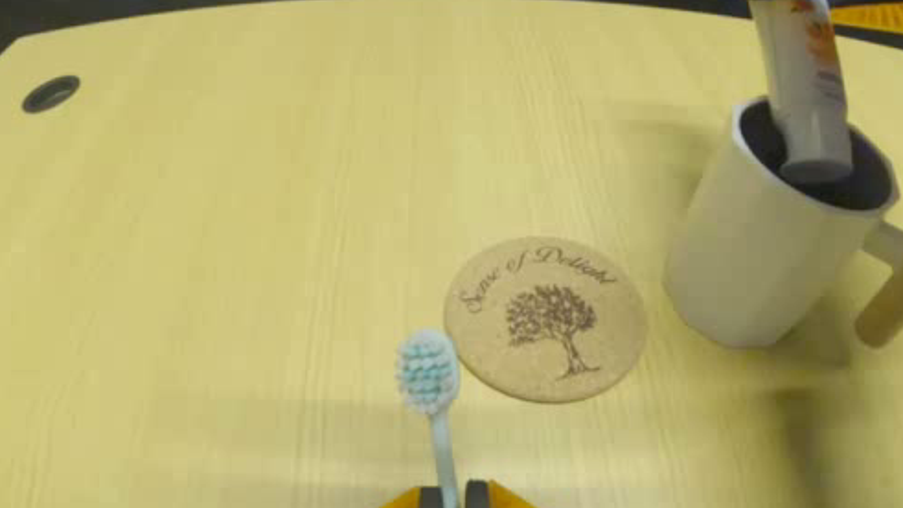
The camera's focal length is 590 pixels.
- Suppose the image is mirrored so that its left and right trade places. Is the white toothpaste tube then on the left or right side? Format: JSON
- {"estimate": "left"}
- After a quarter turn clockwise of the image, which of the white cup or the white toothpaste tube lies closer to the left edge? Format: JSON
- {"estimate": "the white cup"}
